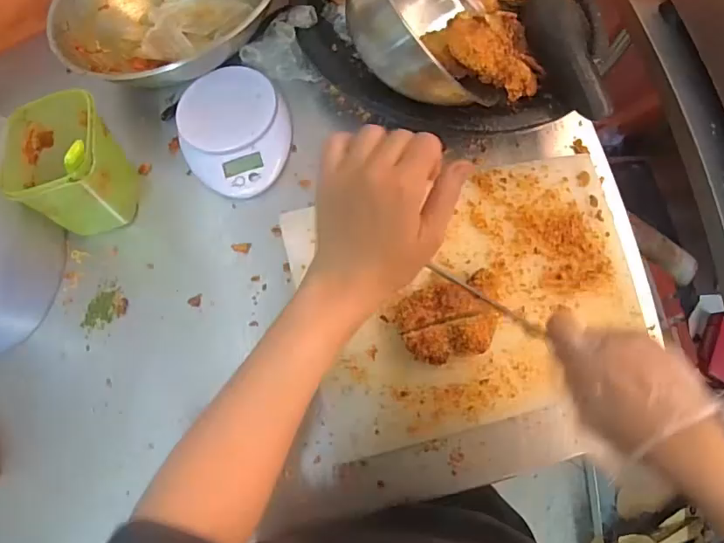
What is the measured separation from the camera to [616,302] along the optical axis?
51.5cm

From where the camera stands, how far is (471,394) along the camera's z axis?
0.50 metres

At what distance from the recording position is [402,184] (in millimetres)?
335

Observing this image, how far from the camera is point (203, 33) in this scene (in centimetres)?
57.3

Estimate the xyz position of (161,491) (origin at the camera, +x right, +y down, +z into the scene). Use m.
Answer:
(-0.127, 0.135, 0.301)

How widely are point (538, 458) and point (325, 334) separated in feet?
1.00

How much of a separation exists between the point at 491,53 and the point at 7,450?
2.157 feet

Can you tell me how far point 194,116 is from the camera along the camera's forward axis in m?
0.53

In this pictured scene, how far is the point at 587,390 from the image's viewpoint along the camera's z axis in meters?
0.32

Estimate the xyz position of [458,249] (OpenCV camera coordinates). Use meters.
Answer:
(0.094, -0.023, 0.526)

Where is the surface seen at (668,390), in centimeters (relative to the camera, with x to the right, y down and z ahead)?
(19.6, 6.7, 29.6)

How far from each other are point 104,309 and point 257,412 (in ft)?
0.92

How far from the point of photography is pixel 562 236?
52.9 centimetres

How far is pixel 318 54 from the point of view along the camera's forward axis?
0.52 meters

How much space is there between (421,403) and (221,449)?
0.23 m

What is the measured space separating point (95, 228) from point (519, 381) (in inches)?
18.39

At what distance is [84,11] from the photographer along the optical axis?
0.51m
